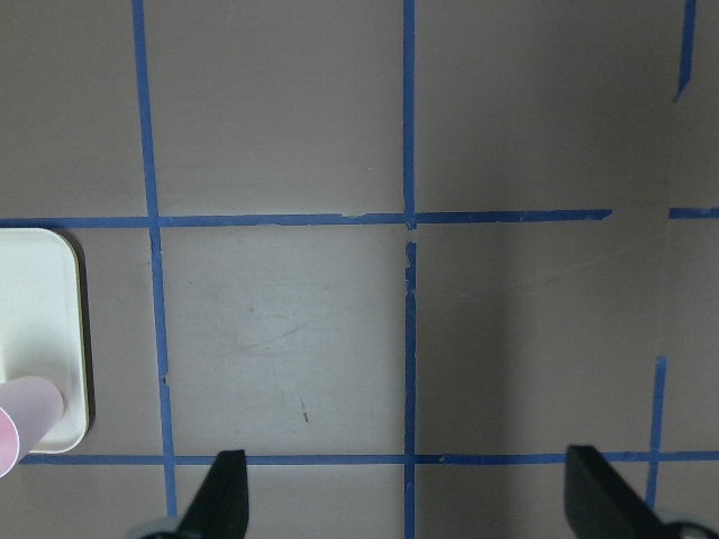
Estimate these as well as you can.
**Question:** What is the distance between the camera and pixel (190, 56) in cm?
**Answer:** 46.6

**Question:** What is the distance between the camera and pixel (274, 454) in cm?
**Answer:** 52.1

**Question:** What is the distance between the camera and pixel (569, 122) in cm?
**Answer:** 46.8

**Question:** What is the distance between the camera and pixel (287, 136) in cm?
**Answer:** 47.4

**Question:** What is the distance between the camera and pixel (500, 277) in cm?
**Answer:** 49.0

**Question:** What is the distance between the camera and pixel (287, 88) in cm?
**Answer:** 46.8

